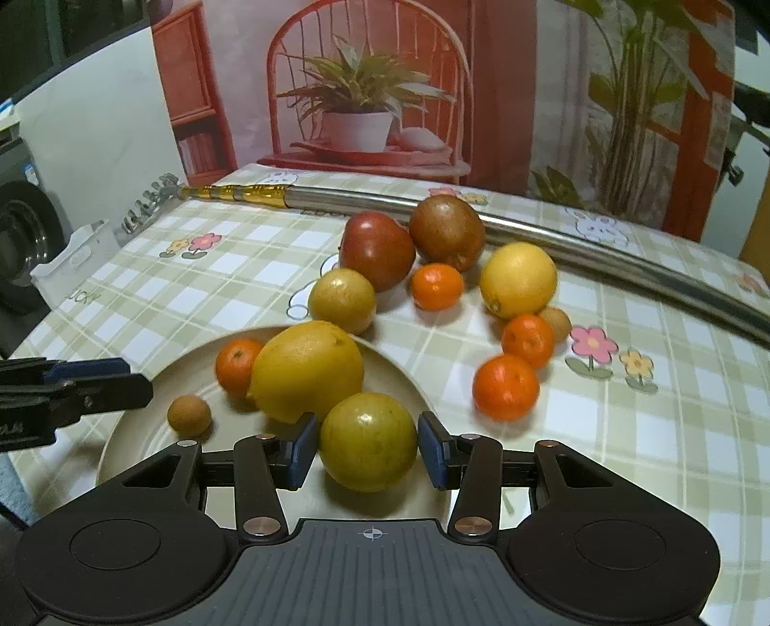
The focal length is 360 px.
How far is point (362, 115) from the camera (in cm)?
59.2
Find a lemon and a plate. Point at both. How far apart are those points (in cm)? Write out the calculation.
Lemon: pixel (311, 366), depth ≈ 16.8 cm
Plate: pixel (143, 431), depth ≈ 19.1 cm
Offset across the image ≈ 12.6 cm
Depth offset = 19.1 − 16.8 = 2.3 cm
Distance = √(offset across the image² + depth offset²) = √(12.6² + 2.3²) = 12.8 cm
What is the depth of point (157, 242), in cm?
40.9
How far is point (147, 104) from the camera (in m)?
0.901
